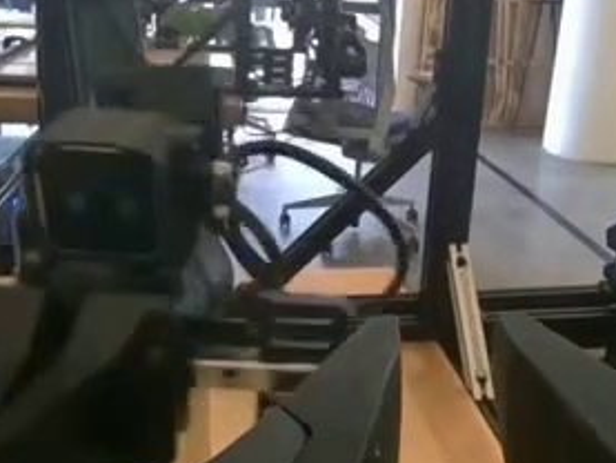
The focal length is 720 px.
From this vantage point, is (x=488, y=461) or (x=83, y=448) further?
(x=488, y=461)

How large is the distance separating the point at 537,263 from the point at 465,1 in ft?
8.70

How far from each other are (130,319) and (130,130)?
0.233ft

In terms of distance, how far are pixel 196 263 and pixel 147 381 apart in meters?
0.06

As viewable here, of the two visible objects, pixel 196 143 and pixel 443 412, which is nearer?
pixel 196 143

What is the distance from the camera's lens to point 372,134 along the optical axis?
3.00 meters

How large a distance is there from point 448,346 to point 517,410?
65.7 centimetres

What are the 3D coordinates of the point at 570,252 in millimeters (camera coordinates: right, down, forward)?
(1214, 98, 3222)

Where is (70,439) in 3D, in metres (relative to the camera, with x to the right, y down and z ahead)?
(-0.067, 0.059, 0.214)

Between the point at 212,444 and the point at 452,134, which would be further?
the point at 452,134

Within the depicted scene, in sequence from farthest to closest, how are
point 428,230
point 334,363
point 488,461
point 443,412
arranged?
point 428,230
point 443,412
point 488,461
point 334,363

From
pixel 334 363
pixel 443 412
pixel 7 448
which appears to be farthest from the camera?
pixel 443 412

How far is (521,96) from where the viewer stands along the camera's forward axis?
4956mm

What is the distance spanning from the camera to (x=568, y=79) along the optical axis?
444.2 cm

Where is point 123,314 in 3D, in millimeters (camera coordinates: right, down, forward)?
(-57, 26, 235)

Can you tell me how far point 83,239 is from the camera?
268 millimetres

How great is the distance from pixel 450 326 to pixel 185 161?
1.665 feet

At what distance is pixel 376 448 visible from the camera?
69mm

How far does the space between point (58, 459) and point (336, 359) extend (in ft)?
0.50

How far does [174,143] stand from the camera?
261 mm

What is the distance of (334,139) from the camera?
306.5 centimetres

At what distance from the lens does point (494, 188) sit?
4116 mm

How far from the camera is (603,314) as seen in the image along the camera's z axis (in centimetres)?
76.8
